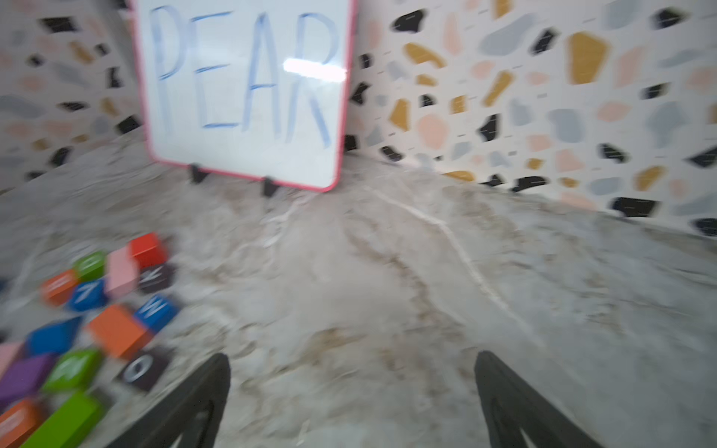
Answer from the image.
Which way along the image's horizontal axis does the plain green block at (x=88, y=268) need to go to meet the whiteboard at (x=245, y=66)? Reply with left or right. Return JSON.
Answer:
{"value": "right"}
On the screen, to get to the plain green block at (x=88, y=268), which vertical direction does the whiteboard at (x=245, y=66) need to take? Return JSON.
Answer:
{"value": "down"}
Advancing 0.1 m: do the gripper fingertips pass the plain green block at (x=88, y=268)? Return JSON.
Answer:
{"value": false}
